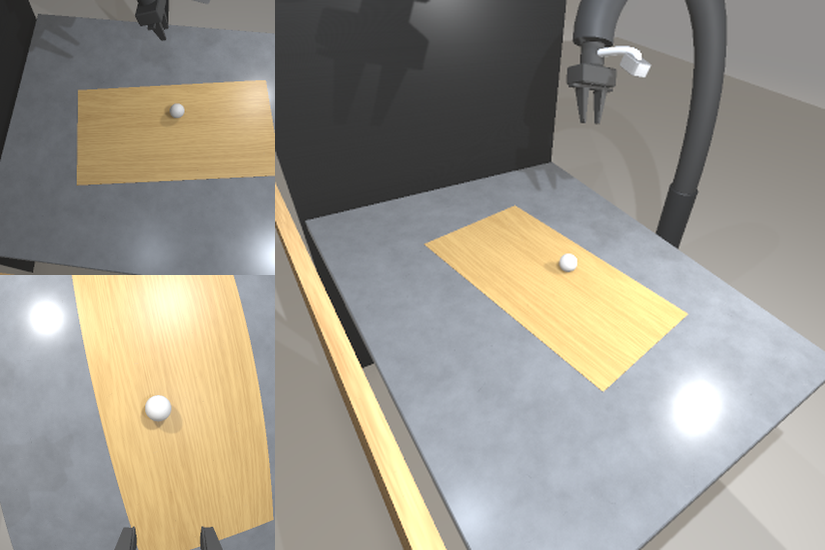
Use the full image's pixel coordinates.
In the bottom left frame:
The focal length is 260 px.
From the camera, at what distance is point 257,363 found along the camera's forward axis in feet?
1.49

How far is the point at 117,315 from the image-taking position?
0.43 m

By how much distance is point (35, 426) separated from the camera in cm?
43.1

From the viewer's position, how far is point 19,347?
0.42 metres

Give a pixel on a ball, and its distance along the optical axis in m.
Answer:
(158, 408), 0.401 m

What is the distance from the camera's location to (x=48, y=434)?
1.423 ft

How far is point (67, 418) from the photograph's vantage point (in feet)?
1.43

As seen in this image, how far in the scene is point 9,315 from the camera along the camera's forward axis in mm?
415

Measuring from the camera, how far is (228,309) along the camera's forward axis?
0.44 meters
